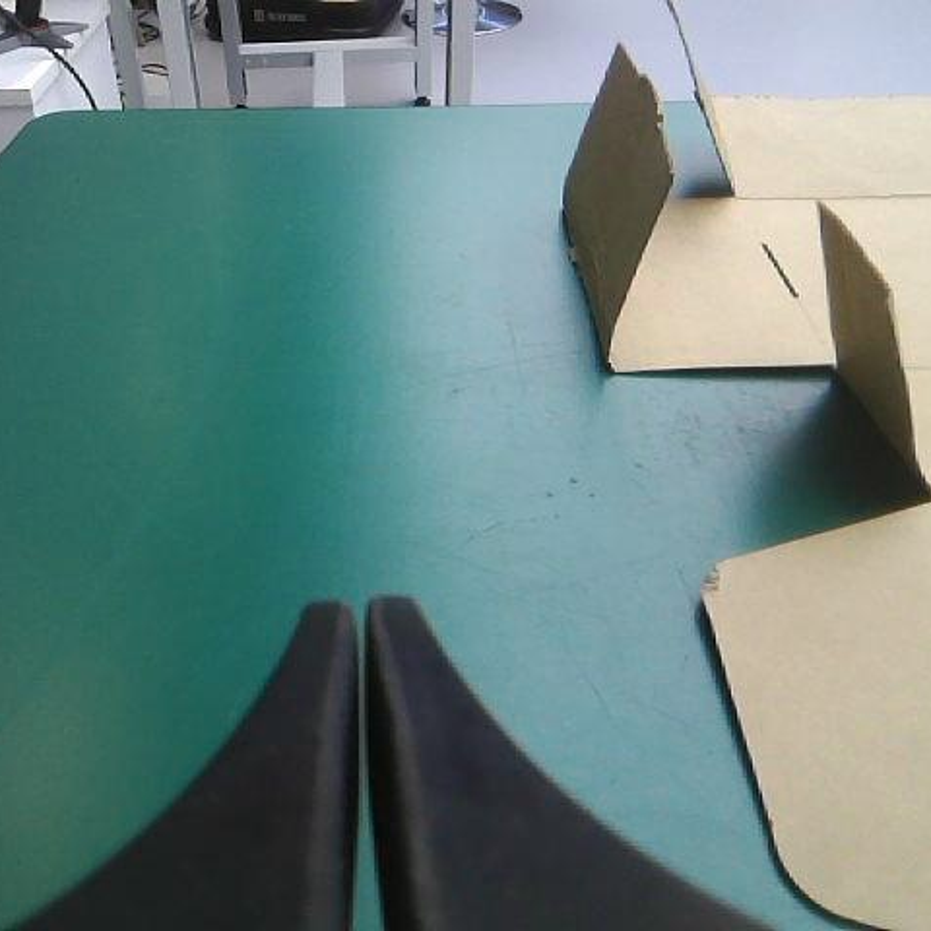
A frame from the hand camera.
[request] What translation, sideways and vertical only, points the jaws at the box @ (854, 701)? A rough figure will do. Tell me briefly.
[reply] Move the gripper 6 in to the right and 5 in down.
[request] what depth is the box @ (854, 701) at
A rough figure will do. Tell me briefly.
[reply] About 12 in.
